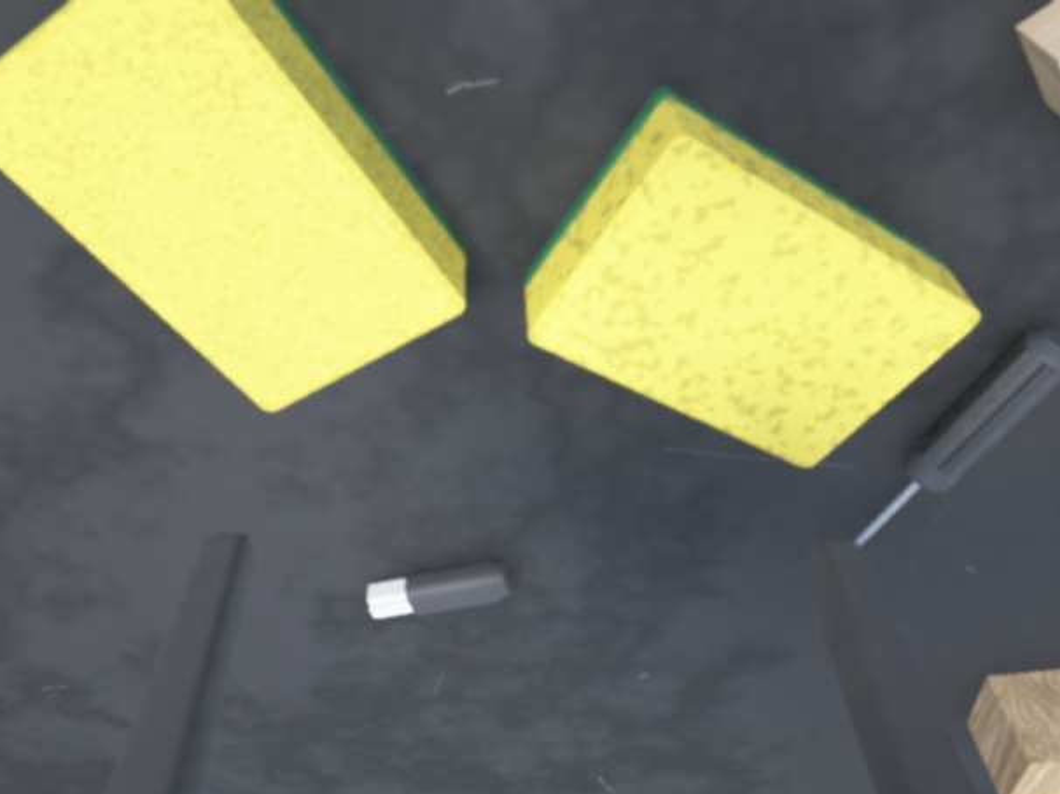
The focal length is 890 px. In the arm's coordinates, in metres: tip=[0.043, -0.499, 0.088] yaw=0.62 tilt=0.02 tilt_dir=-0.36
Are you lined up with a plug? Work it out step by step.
Plug: at (441, 590)
Going straight down, the gripper lands at: (510, 186)
Error right in the image ≈ -0.019 m
Error up in the image ≈ -0.154 m
Image right, in the arm's axes = (cos(yaw), sin(yaw)) = (cos(0.62), sin(0.62)) = (0.814, 0.581)
Image up, in the arm's axes = (-sin(yaw), cos(yaw)) = (-0.581, 0.814)
Move = error right · image right + error up · image up = -0.019 · (0.814, 0.581) + (-0.154) · (-0.581, 0.814) = (0.074, -0.136) m
New position = tip + move = (0.043, -0.499) + (0.074, -0.136) = (0.117, -0.635) m
Length of the move = √(0.074² + (-0.136)²) = 0.155 m
Lined up (within 0.02 m)? 0.155 ≥ 0.02, so no
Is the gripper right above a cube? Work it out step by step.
Cube: at (1022, 735)
Going straight down, the gripper lands at: (510, 186)
Error right in the image ≈ 0.220 m
Error up in the image ≈ -0.230 m
Image right, in the arm's axes = (cos(yaw), sin(yaw)) = (cos(0.62), sin(0.62)) = (0.814, 0.581)
Image up, in the arm's axes = (-sin(yaw), cos(yaw)) = (-0.581, 0.814)
Move = error right · image right + error up · image up = 0.220 · (0.814, 0.581) + (-0.230) · (-0.581, 0.814) = (0.313, -0.059) m
New position = tip + move = (0.043, -0.499) + (0.313, -0.059) = (0.356, -0.558) m
Length of the move = √(0.313² + (-0.059)²) = 0.319 m
Lined up (within 0.02 m)? 0.319 ≥ 0.02, so no
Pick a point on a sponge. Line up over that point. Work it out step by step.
Sponge: at (739, 287)
Going straight down, the gripper lands at: (510, 186)
Error right in the image ≈ 0.055 m
Error up in the image ≈ -0.010 m
Image right, in the arm's axes = (cos(yaw), sin(yaw)) = (cos(0.62), sin(0.62)) = (0.814, 0.581)
Image up, in the arm's axes = (-sin(yaw), cos(yaw)) = (-0.581, 0.814)
Move = error right · image right + error up · image up = 0.055 · (0.814, 0.581) + (-0.010) · (-0.581, 0.814) = (0.051, 0.024) m
New position = tip + move = (0.043, -0.499) + (0.051, 0.024) = (0.094, -0.475) m
Length of the move = √(0.051² + 0.024²) = 0.056 m
Lined up before moving (within 0.02 m)? 0.056 ≥ 0.02, so no
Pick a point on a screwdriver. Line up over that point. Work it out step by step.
Screwdriver: at (982, 417)
Going straight down, the gripper lands at: (510, 186)
Error right in the image ≈ 0.143 m
Error up in the image ≈ -0.065 m
Image right, in the arm's axes = (cos(yaw), sin(yaw)) = (cos(0.62), sin(0.62)) = (0.814, 0.581)
Image up, in the arm's axes = (-sin(yaw), cos(yaw)) = (-0.581, 0.814)
Move = error right · image right + error up · image up = 0.143 · (0.814, 0.581) + (-0.065) · (-0.581, 0.814) = (0.154, 0.030) m
New position = tip + move = (0.043, -0.499) + (0.154, 0.030) = (0.197, -0.469) m
Length of the move = √(0.154² + 0.030²) = 0.157 m
Lined up before moving (within 0.02 m)? 0.157 ≥ 0.02, so no
